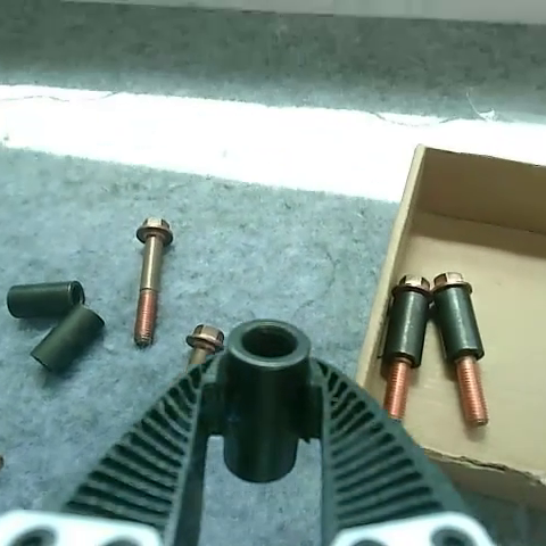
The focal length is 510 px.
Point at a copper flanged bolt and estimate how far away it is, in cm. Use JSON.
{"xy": [156, 233], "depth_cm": 29.4}
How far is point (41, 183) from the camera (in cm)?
33.9
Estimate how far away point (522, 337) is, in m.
0.259
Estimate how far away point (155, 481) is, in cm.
8.5
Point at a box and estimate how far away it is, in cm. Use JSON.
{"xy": [545, 241], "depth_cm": 29.0}
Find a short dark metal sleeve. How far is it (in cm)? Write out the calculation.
Pixel: (47, 300)
Opposite edges: (44, 284), (47, 317)
Size in pixels = sqrt((47 - 44)**2 + (317 - 284)**2) = 33 px
True size ~ 1.7 cm
Distance = focal length * true size / size in pixels = 510 * 1.7 / 33 = 26.3 cm
